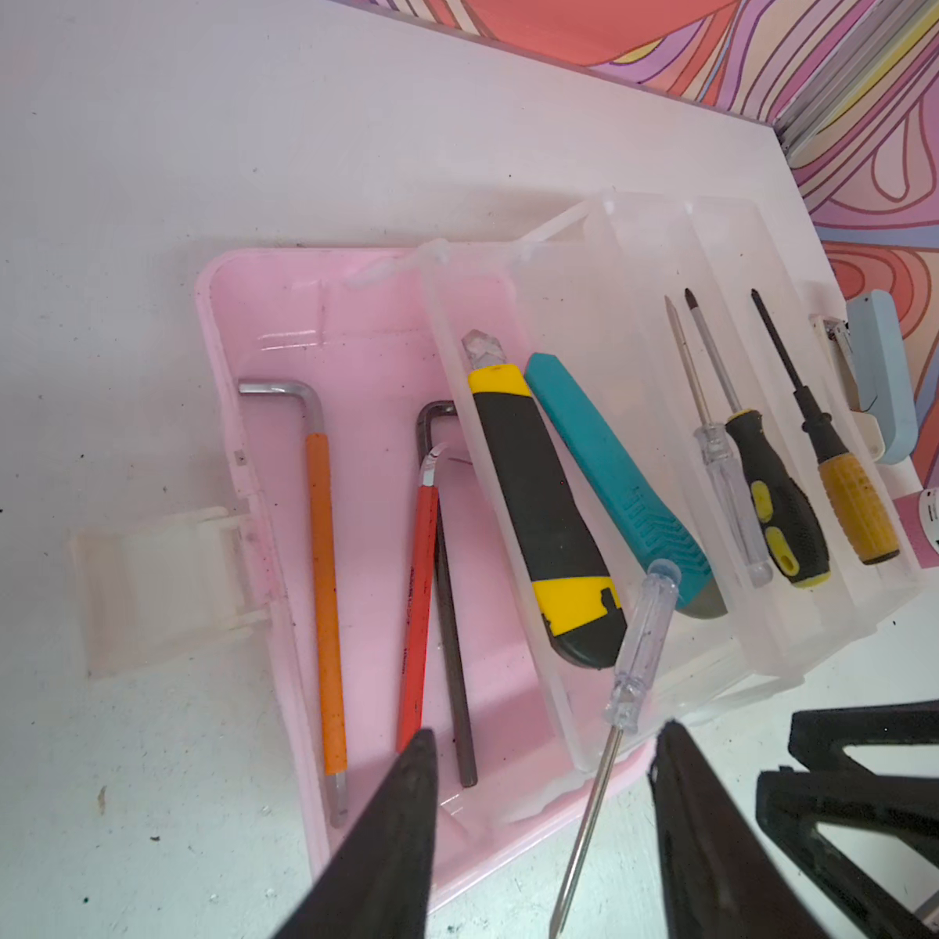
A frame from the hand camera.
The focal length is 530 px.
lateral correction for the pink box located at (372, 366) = Left.
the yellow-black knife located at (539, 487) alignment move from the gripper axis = Right by 0.1 centimetres; down by 3.1 centimetres.
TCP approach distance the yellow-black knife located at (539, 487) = 15.1 centimetres.
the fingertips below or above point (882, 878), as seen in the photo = Above.
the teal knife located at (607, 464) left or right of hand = Right.
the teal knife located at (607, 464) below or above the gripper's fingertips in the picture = Above.
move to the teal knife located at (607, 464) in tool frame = Right by 3.6 centimetres; down by 3.3 centimetres; forward by 17.7 centimetres.
